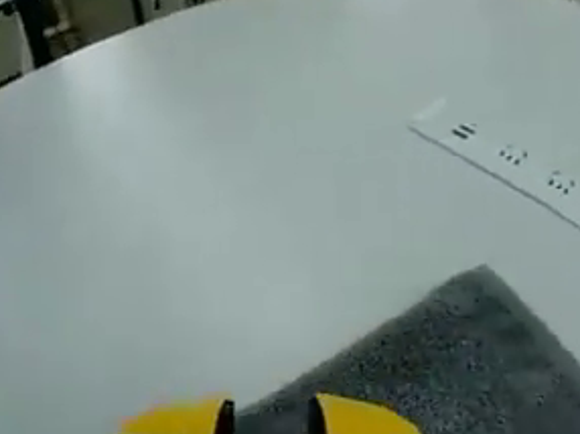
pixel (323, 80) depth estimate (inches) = 15
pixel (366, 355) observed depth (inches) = 7
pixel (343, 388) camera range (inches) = 7
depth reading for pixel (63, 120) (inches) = 15
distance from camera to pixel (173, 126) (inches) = 13
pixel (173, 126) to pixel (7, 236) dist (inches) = 6
